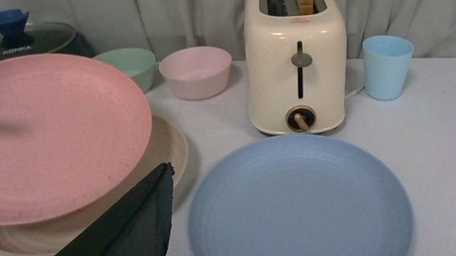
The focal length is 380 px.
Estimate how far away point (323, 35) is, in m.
0.45
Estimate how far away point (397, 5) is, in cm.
65.1
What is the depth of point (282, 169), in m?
0.46
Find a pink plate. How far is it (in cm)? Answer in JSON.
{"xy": [52, 133], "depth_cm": 41.8}
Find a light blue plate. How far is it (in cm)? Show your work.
Position in the image: (300, 218)
Opposite edges: (189, 219), (412, 219)
Size in pixels = 412 - 189 = 223 px
Physical size: about 22.3 cm
Depth = focal length * physical size / size in pixels = 380 * 22.3 / 223 = 38.0 cm
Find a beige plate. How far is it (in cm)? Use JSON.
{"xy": [172, 151], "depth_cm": 48.7}
